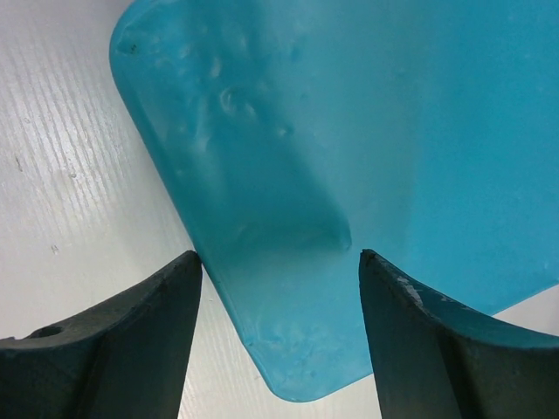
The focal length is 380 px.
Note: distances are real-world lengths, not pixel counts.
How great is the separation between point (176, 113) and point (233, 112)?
0.016m

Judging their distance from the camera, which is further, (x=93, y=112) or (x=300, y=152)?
(x=93, y=112)

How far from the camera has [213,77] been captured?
0.344 ft

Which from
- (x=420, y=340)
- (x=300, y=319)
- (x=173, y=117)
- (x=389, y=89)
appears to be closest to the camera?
(x=420, y=340)

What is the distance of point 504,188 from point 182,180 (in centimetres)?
13.2

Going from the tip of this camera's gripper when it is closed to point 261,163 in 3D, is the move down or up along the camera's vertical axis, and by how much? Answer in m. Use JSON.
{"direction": "up", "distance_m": 0.034}

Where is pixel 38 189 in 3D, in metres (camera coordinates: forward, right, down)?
(0.170, -0.109, -0.009)

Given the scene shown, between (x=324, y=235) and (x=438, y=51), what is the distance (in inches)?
2.99

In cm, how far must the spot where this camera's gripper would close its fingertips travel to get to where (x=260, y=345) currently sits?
3.6

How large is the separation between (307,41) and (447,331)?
0.087 metres

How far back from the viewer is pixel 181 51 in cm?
10.0

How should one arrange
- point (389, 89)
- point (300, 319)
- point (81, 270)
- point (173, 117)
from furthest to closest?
point (81, 270) → point (300, 319) → point (389, 89) → point (173, 117)

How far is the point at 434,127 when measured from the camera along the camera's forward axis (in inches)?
5.47

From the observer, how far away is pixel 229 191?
0.120 meters

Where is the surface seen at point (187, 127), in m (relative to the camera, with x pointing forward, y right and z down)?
(0.108, -0.026, -0.023)

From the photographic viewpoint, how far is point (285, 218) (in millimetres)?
129

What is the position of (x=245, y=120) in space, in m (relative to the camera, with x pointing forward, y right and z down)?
(0.113, -0.010, -0.026)

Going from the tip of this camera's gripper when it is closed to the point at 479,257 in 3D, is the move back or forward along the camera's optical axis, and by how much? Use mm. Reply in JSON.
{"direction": "forward", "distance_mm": 19}

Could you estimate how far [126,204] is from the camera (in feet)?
0.605

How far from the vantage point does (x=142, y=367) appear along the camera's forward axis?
8.6 centimetres

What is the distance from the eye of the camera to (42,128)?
161 millimetres

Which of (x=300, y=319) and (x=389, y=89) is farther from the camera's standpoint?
(x=300, y=319)

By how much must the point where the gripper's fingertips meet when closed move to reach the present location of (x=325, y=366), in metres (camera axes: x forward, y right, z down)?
(0.017, 0.020, 0.050)

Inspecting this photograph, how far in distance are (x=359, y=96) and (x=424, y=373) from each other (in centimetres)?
8.5

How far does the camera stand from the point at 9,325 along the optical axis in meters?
0.192

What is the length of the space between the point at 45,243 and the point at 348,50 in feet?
0.530

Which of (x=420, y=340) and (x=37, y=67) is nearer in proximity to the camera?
(x=420, y=340)
